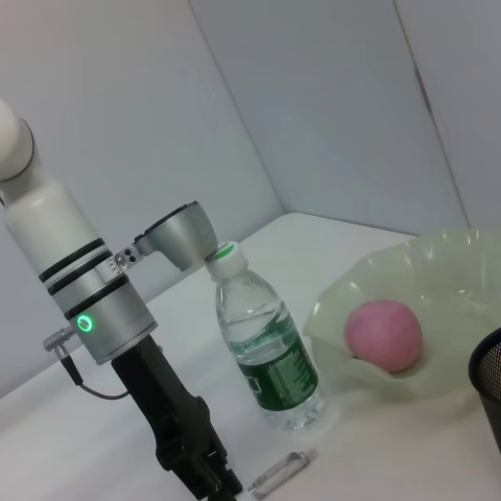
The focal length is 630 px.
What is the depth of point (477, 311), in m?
0.57
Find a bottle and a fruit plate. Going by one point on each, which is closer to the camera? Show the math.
Bottle: at (257, 326), depth ~ 52.0 cm
Fruit plate: at (456, 279), depth ~ 60.5 cm
Compare the depths: 52.0 < 60.5
Closer to the camera: bottle
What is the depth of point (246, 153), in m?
0.99
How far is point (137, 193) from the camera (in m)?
0.94
